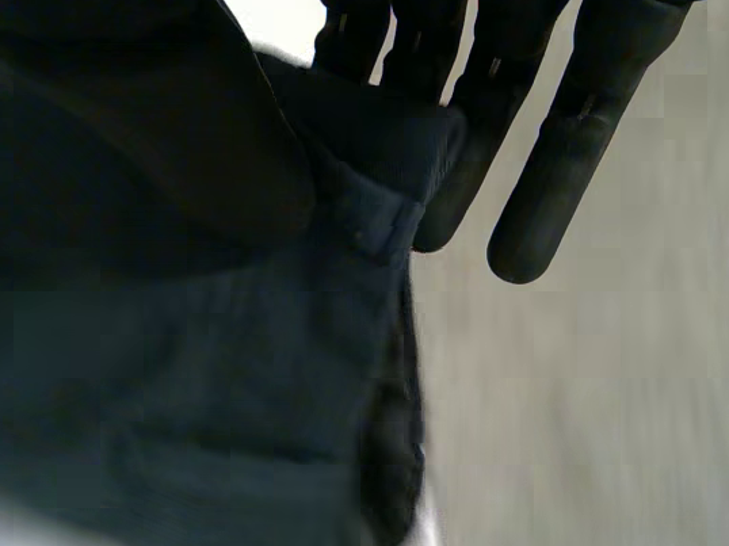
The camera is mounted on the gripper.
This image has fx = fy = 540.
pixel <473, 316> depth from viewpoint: 62 centimetres
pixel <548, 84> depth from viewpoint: 60 centimetres
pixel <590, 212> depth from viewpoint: 58 centimetres
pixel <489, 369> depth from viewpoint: 60 centimetres
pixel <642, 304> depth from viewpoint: 55 centimetres
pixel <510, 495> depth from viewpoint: 58 centimetres
